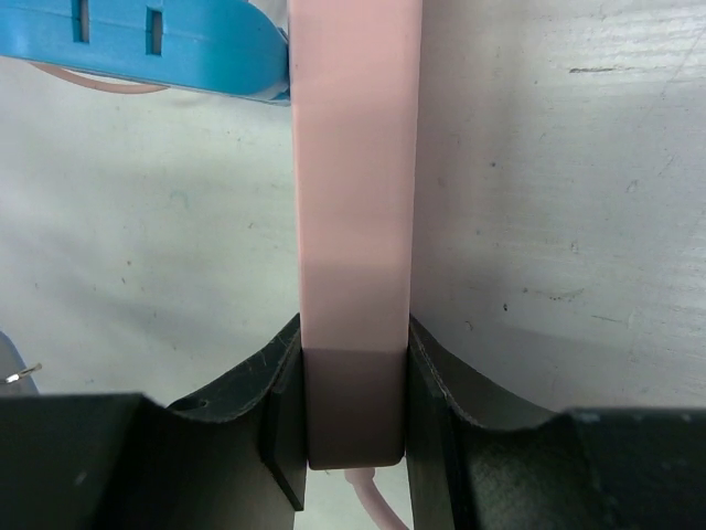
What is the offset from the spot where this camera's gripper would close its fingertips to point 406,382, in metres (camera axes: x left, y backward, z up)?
(-0.013, 0.035, -0.011)

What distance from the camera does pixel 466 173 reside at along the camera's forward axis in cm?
12.5

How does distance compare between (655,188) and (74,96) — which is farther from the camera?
(74,96)

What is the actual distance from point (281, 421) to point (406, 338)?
1.50 inches

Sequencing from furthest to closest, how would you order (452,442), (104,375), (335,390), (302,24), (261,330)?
(104,375), (261,330), (335,390), (302,24), (452,442)

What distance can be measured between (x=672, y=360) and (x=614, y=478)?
101mm

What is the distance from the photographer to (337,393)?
0.364 feet

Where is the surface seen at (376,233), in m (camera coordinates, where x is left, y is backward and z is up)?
(-0.003, -0.101, 0.009)

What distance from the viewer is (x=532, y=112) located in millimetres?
112

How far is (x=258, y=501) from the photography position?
72 millimetres

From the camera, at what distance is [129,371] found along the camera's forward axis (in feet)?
0.890

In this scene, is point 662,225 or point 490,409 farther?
point 662,225

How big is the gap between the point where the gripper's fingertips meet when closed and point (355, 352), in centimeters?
4.1

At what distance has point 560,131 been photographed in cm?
11.0

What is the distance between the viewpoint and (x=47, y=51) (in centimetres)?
7.9

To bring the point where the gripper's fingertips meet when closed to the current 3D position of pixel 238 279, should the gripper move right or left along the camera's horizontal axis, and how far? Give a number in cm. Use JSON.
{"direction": "left", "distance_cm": 5.3}

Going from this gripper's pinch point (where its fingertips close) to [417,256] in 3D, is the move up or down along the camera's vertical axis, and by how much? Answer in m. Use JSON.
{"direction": "up", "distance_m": 0.023}

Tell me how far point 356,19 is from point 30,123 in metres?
0.253

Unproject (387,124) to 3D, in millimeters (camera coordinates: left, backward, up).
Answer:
(-6, -95, 32)

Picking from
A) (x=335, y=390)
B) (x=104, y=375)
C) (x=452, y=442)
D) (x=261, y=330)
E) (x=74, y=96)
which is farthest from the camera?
(x=104, y=375)

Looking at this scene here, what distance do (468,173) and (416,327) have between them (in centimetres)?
4.7

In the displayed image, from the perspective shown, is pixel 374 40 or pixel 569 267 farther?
pixel 569 267

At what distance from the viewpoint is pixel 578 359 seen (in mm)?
123

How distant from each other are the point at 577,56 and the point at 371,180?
0.193ft

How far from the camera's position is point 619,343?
0.381ft

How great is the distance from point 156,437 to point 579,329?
11.3cm

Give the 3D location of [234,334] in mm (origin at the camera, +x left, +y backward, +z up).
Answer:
(60, -203, -29)
